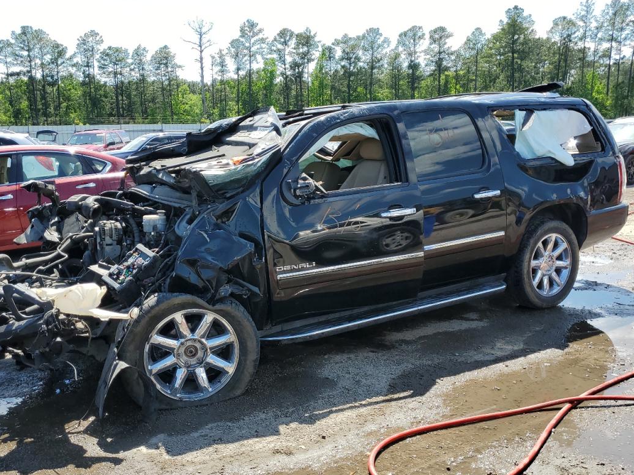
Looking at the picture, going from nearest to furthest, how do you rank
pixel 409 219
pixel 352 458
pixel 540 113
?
pixel 352 458, pixel 409 219, pixel 540 113

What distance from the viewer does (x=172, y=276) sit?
4.01 meters

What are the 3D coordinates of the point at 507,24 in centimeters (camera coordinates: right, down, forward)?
(2384, -2683, 7892)

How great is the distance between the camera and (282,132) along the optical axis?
4752 mm

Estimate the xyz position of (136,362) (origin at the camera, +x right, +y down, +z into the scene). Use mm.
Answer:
(-1144, 792, 3794)

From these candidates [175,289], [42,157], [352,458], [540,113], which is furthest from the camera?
[42,157]

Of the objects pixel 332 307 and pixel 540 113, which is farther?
pixel 540 113

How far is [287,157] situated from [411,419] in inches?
79.0

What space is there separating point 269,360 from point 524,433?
6.63 feet

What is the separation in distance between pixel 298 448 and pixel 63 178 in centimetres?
628

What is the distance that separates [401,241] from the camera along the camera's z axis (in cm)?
476

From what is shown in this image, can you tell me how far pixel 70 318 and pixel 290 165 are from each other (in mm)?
1829

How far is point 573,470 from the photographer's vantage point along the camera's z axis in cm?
329

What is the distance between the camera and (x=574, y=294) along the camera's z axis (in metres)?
6.66

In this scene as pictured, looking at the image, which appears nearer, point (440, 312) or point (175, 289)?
point (175, 289)

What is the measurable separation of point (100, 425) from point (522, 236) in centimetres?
392

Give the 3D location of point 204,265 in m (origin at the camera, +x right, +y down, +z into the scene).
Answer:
(-0.75, 0.18, 4.02)

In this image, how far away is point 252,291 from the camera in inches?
167

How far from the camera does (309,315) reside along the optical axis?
4.57 meters

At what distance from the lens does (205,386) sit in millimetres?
4025

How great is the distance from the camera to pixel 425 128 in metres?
5.06

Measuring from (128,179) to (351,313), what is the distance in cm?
553

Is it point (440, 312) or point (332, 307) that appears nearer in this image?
point (332, 307)
